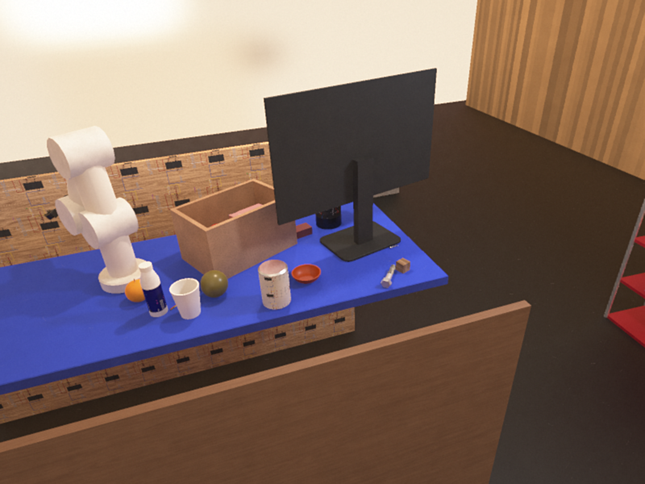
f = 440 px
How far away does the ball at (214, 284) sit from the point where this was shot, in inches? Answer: Approx. 44.9 inches
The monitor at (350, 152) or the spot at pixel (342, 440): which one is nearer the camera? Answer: The spot at pixel (342, 440)
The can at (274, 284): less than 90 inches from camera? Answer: Yes
